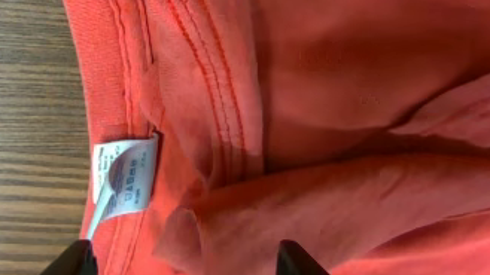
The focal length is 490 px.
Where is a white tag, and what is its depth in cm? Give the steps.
Position in the image: (124, 158)
Edge pixels: (92, 184), (150, 188)
Apparent size = √((150 - 92)² + (188 - 184)²) = 58 px
Real size ≈ 2.1 cm
Distance = focal length × real size / apparent size = 490 × 2.1 / 58 = 17.7 cm
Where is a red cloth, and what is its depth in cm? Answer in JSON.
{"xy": [399, 98], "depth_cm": 19.0}
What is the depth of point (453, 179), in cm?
20.2
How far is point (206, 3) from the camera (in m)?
0.15
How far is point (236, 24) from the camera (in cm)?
15.7
